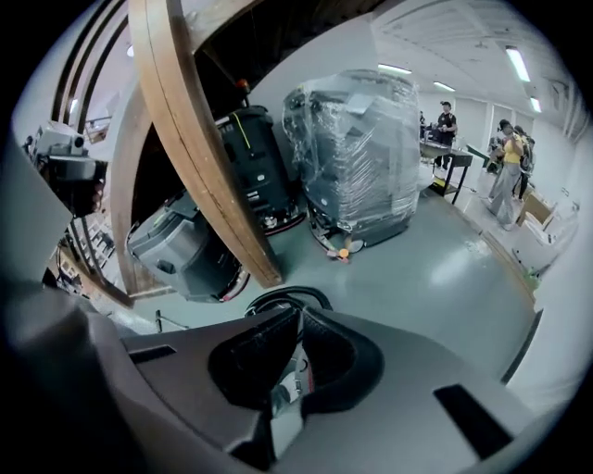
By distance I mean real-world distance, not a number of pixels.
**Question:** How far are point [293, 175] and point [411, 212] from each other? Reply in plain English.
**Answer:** The straight-line distance between point [293, 175] and point [411, 212] is 147.8 cm.

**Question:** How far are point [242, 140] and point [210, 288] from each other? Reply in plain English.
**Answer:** The straight-line distance between point [242, 140] and point [210, 288] is 101.8 cm.

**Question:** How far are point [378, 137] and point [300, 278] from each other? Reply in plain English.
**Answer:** The straight-line distance between point [378, 137] and point [300, 278] is 95.2 cm.

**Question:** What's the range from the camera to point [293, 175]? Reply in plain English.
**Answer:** The estimated depth of point [293, 175] from the camera is 182.5 cm.

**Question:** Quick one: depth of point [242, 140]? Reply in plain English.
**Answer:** In camera coordinates, point [242, 140] has a depth of 80.1 cm.

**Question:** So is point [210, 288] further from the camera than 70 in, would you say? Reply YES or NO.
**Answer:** NO

